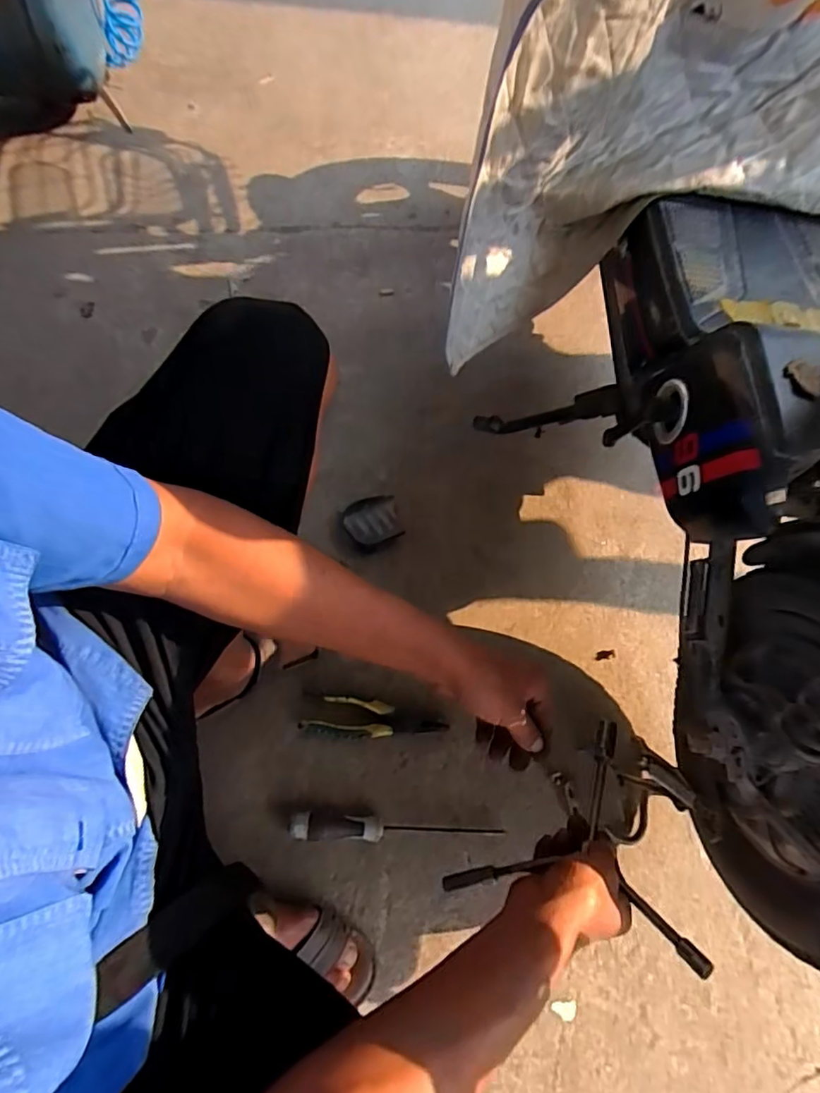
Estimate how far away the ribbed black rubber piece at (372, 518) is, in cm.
85.1
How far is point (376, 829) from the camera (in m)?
0.66
